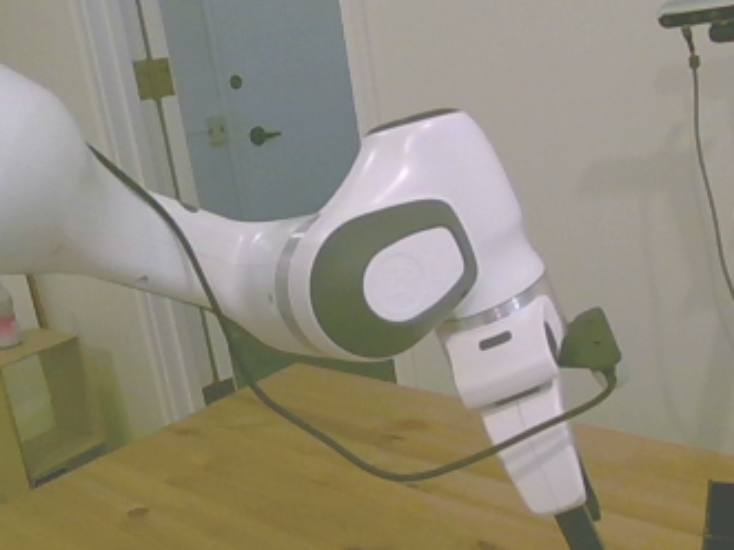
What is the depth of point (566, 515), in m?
0.580
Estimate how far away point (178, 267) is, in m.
0.559
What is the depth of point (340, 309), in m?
0.495
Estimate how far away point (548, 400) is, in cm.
52.8
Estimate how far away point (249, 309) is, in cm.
57.8
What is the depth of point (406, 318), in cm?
50.6
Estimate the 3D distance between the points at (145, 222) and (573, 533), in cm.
34.5
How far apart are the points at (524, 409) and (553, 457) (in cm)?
3.4
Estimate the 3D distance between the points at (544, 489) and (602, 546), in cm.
9.4
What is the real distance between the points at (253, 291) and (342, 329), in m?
0.095
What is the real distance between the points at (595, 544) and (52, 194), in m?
0.405
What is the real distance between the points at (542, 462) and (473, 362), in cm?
7.3
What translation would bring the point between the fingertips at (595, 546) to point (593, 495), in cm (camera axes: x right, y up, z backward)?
0.4, 2.9, -3.3
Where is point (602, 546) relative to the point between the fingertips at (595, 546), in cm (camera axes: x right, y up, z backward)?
-0.7, 1.9, 6.0
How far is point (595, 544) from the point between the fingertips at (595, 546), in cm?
6.6
